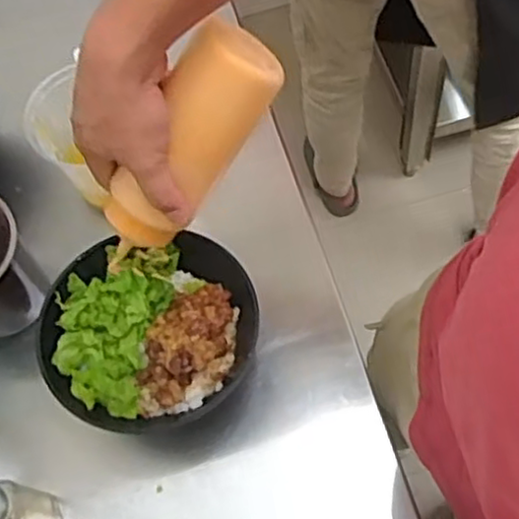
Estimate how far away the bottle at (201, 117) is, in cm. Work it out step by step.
Endpoints: (252, 34), (124, 248)
Actual size ≈ 18.3 cm
Size in pixels = √((252 - 124)² + (248 - 34)²) = 249 px
Focal length ≈ 680 px
Depth = focal length × actual size / size in pixels = 680 × 18.3 / 249 = 50.0 cm
